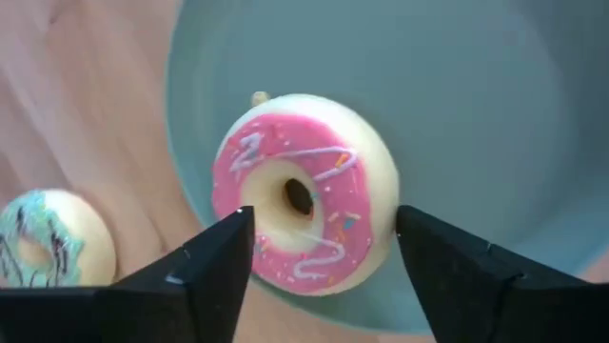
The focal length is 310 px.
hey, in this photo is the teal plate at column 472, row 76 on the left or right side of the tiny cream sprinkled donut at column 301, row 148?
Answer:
right
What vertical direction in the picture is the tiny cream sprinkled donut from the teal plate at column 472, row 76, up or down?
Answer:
down
